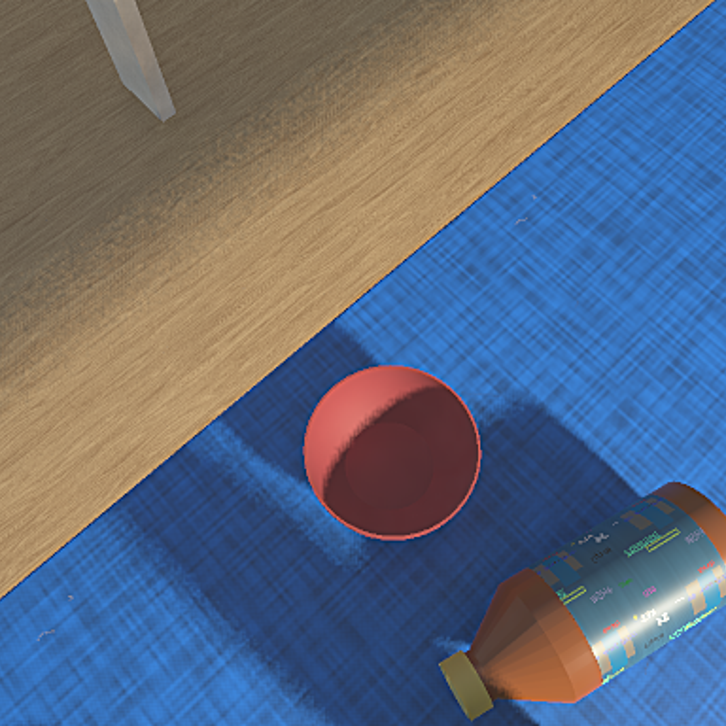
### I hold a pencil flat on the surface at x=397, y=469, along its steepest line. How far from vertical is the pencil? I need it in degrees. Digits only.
90

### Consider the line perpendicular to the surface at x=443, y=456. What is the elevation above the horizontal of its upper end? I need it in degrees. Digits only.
46

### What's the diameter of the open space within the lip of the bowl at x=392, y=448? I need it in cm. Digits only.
9.4

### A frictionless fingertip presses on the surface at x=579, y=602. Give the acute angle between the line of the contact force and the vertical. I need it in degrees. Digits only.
15

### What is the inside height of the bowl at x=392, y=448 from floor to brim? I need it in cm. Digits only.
4.3

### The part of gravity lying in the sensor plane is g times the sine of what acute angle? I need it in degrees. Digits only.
21

